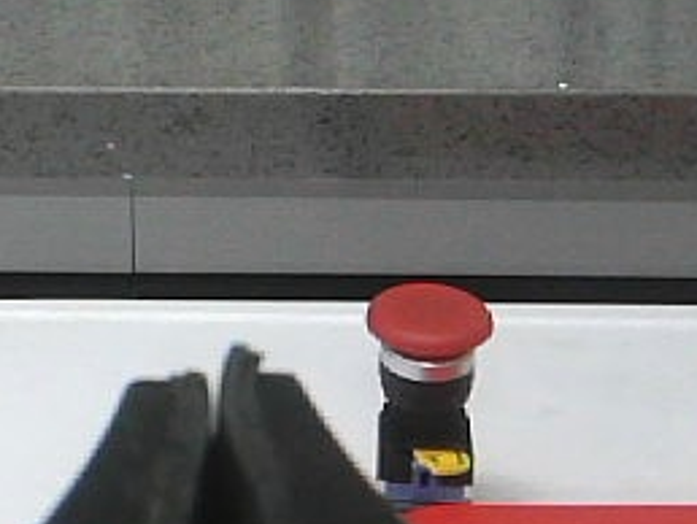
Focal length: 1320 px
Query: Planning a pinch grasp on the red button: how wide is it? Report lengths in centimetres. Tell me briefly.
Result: 3.7 cm
